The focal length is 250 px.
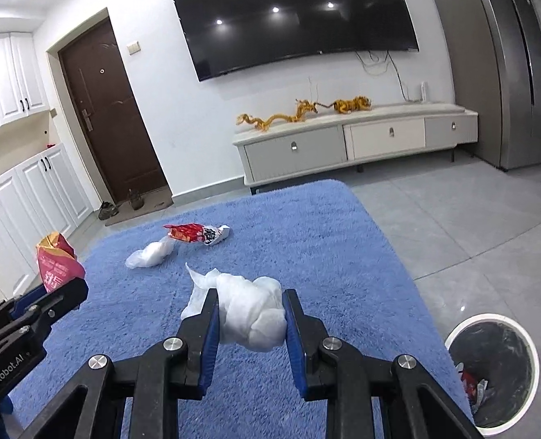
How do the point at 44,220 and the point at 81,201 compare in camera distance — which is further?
the point at 81,201

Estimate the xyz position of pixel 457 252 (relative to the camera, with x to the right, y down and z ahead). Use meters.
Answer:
(0.753, 0.118, 0.797)

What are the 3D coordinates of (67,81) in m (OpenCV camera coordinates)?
(-1.992, -1.458, 1.626)

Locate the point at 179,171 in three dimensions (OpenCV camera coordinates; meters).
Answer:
(-0.637, -0.348, 1.680)

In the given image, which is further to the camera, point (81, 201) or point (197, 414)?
point (81, 201)

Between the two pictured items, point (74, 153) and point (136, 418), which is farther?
point (74, 153)

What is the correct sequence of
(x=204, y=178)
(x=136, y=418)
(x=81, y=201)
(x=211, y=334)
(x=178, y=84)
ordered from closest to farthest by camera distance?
(x=136, y=418), (x=211, y=334), (x=178, y=84), (x=204, y=178), (x=81, y=201)

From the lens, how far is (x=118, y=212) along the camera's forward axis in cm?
207.6

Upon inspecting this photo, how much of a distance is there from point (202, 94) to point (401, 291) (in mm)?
1586

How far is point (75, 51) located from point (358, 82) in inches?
102.42

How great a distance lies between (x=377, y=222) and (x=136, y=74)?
170.0cm

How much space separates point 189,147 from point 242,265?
1477 mm

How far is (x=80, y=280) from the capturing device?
0.131 m

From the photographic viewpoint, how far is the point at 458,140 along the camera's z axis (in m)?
1.369

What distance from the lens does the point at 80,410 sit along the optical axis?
4.1 centimetres

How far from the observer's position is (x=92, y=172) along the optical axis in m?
2.029

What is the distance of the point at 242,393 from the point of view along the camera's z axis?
0.577ft

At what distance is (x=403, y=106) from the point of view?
1.422 m

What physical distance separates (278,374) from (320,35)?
1.673 m

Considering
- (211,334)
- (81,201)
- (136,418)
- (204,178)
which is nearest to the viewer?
(136,418)

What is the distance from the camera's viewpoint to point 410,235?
3.159ft

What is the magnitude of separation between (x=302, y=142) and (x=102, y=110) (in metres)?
1.948

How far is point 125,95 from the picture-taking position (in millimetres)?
1835
